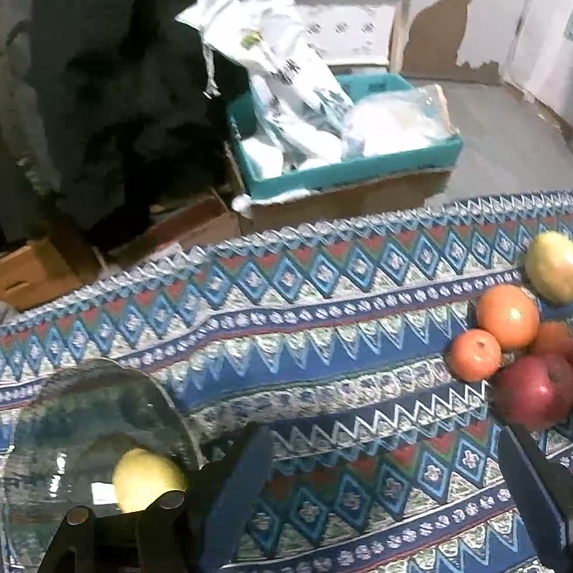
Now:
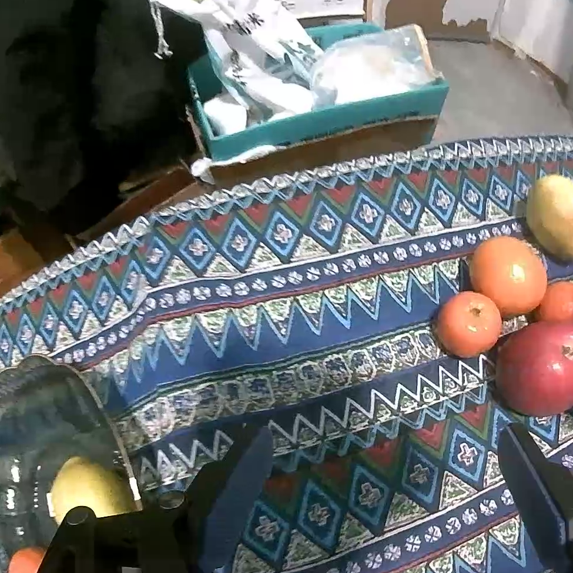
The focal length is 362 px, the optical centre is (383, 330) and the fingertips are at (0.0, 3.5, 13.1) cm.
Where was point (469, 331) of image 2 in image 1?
[475, 360]
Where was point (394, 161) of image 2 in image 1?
[417, 216]
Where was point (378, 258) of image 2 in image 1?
[402, 299]
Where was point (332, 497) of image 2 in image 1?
[363, 488]
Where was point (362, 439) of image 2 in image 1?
[388, 443]
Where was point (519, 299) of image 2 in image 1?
[516, 336]
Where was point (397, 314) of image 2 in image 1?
[417, 345]
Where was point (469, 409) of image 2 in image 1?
[472, 423]
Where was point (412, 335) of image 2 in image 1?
[428, 362]
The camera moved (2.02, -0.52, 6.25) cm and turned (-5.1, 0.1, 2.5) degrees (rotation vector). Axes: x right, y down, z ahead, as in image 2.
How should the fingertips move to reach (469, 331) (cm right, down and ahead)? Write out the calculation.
Same point in image 1: (475, 360)
Lens distortion: small
Corrected for the turn = (475, 360) rotated by (5.1, -0.1, -2.5) degrees = (475, 324)
Disparity in y = 324 - 331 = -7 px, too small to triangulate
Depth by eye: about 23.5 cm
Right of the camera = (x - centre x) * depth / focal length = (469 - 383) * 23.5 / 362 = 5.6 cm
Down from the camera = (y - centre y) * depth / focal length = (331 - 330) * 23.5 / 362 = 0.1 cm
From the fingertips = (right, down, depth) - fingertips = (5.6, 0.1, 23.5) - (0.0, 3.5, 13.1) = (5.6, -3.4, 10.4) cm
Between the fingers? no
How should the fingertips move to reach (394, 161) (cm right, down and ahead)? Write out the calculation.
Same point in image 1: (417, 216)
Lens distortion: noticeable, but triangulation still works here
Corrected for the turn = (417, 216) rotated by (5.1, -0.1, -2.5) degrees = (412, 178)
Disparity in x = 412 - 394 = 18 px
Pixels from centre = 412 - 383 = 29 px
Depth = (focal length * move right - pixels from centre * move ahead) / disparity = (362 * 2.02 - 29 * 6.25) / 18 = (731.24 - 181.25) / 18 = 549.99 / 18 = 30.6 cm
Right of the camera: about 1.0 cm
Down from the camera: about -15.5 cm
From the fingertips = (right, down, depth) - fingertips = (1.0, -15.5, 30.6) - (0.0, 3.5, 13.1) = (1.0, -19.0, 17.5) cm
Between the fingers? no
